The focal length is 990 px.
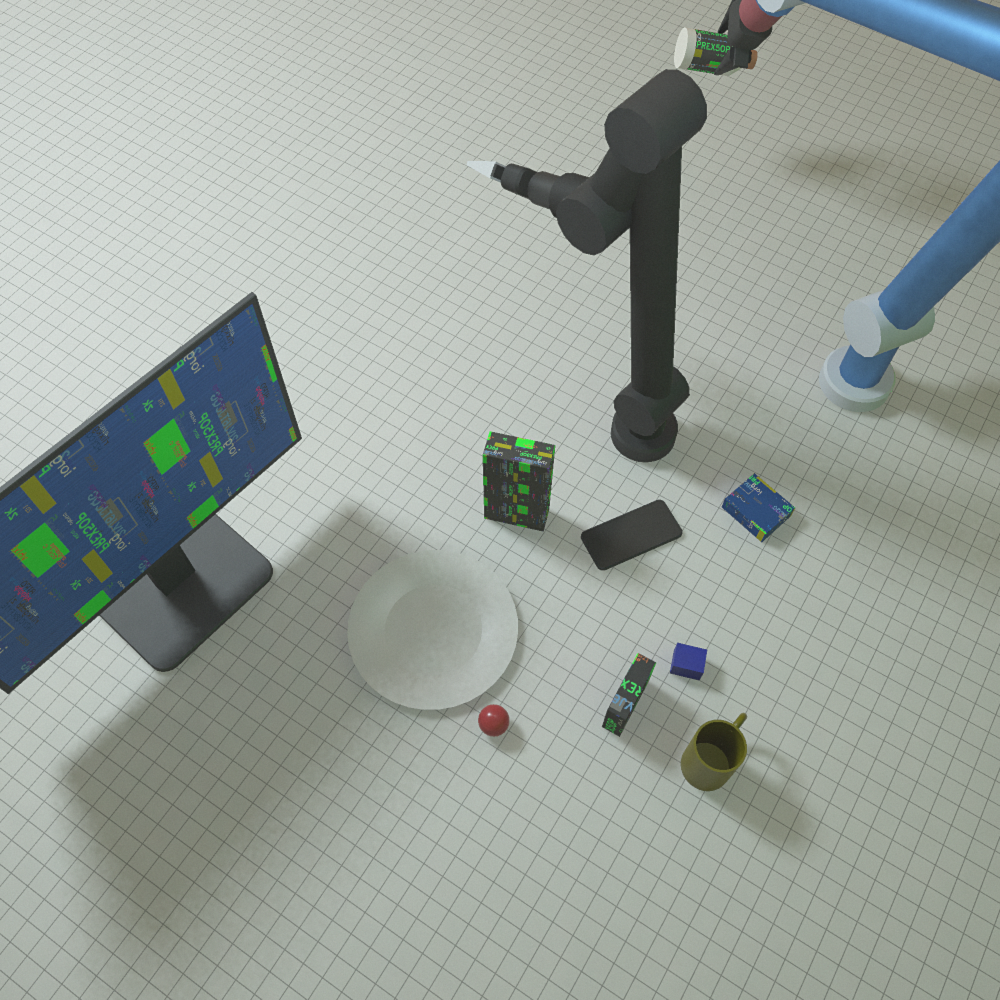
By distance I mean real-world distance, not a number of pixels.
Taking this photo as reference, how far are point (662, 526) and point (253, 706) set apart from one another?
647 millimetres

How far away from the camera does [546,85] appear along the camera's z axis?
1.99 m

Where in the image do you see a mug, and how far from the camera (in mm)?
[716, 752], 1337 mm

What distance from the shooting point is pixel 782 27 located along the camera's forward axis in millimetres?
2078

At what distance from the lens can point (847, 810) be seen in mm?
1304

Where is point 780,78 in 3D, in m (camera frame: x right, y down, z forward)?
(0.565, -0.849, 2.001)

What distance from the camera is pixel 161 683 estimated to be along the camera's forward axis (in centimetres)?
138.6

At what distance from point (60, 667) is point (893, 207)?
5.277 feet

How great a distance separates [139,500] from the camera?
1237mm

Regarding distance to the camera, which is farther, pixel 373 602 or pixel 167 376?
pixel 373 602

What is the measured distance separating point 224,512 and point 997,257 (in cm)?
140.6

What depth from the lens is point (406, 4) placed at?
2.11 meters

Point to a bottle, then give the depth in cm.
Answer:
[704, 51], 162.9 cm

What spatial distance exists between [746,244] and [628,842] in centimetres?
106.7

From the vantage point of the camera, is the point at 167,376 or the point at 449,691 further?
the point at 449,691

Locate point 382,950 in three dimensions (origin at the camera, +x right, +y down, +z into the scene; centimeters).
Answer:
(-14.4, 55.4, 122.2)

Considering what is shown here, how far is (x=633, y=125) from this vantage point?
1077 mm

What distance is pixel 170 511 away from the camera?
1.30 meters
